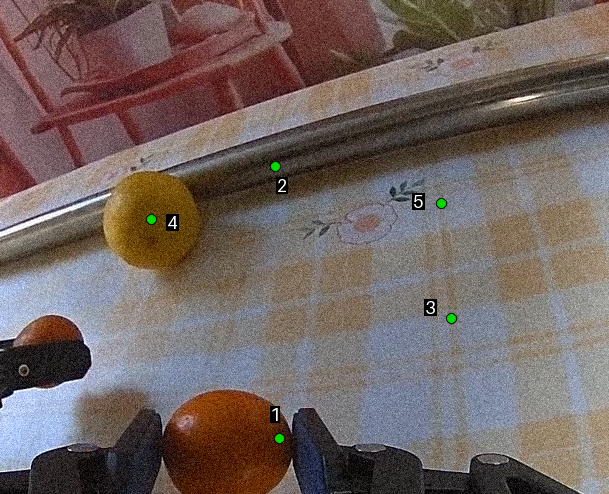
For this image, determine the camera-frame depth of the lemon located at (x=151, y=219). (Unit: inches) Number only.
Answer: 11.6
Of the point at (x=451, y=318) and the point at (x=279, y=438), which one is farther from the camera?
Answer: point at (x=451, y=318)
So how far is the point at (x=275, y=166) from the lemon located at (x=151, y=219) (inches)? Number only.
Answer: 3.1
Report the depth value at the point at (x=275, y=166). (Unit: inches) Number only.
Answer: 12.9
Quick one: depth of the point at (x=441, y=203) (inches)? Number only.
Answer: 10.6
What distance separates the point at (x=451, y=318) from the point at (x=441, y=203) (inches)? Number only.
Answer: 2.8
